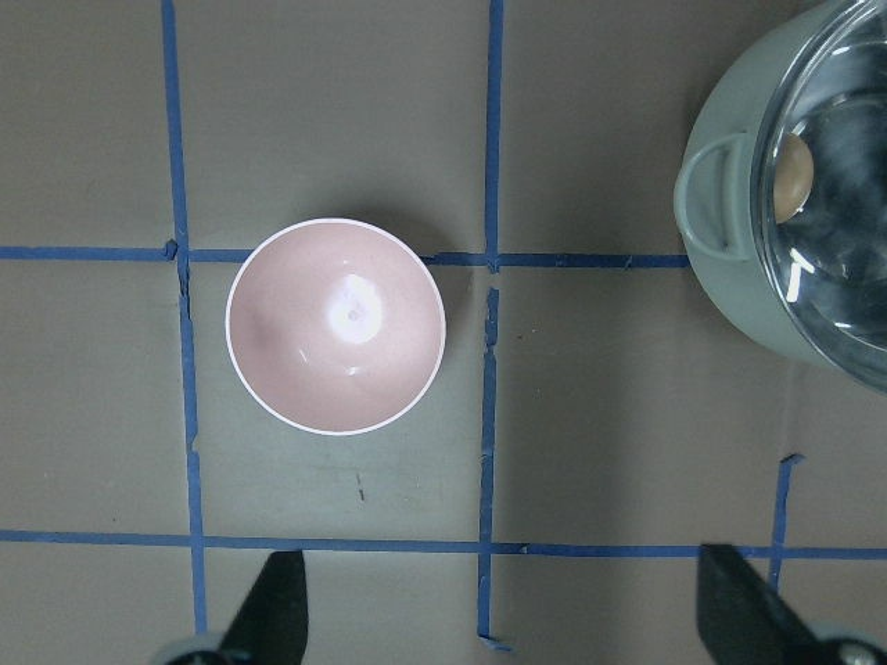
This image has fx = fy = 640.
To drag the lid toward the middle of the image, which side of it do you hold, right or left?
Left.

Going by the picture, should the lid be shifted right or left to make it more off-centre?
Right.

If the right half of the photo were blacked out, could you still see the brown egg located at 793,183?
No.

